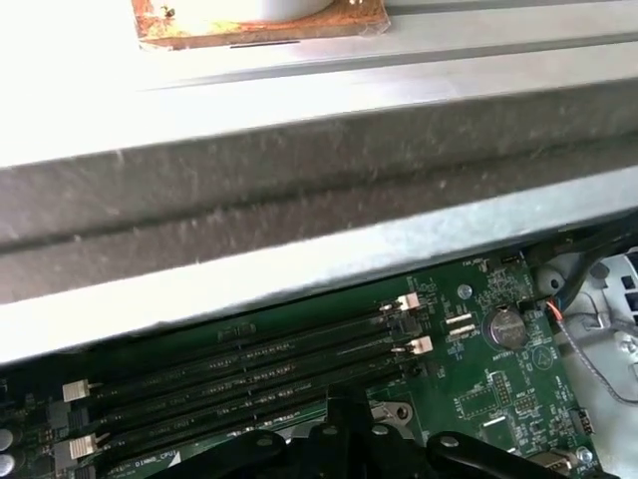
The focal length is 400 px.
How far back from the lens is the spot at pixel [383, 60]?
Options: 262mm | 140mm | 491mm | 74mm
262mm

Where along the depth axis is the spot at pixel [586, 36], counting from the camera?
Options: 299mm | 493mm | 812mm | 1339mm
299mm

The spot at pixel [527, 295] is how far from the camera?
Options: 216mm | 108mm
216mm

